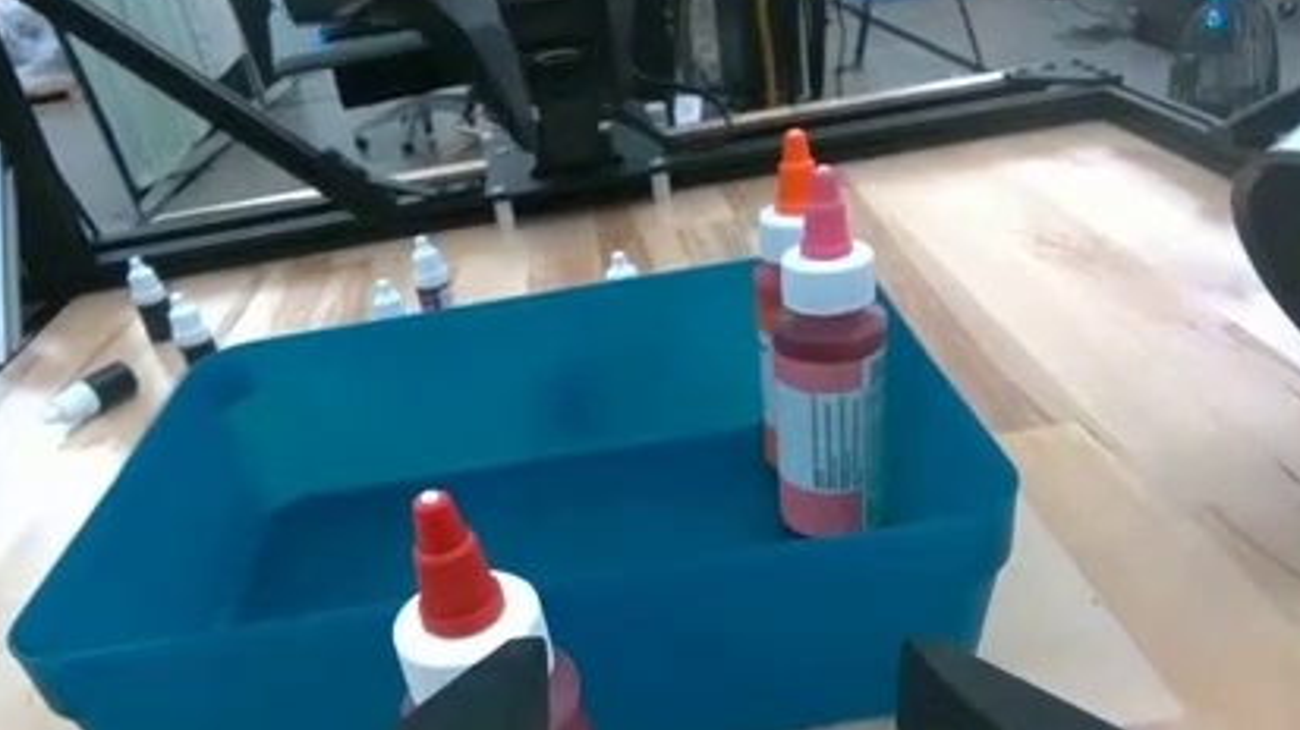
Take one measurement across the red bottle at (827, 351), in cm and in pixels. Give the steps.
Actual size ≈ 3.2 cm
Edge pixels: (776, 351), (883, 353)
Size in the image = √((883 − 776)² + (353 − 351)²) = 107 px
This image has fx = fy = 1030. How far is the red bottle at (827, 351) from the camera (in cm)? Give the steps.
Depth = focal length × actual size / size in the image = 1030 × 3.2 / 107 = 30.8 cm
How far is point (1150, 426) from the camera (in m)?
0.380
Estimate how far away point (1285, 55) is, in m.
2.954
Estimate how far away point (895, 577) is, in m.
0.248
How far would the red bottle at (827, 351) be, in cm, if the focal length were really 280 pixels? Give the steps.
Depth = focal length × actual size / size in the image = 280 × 3.2 / 107 = 8.4 cm
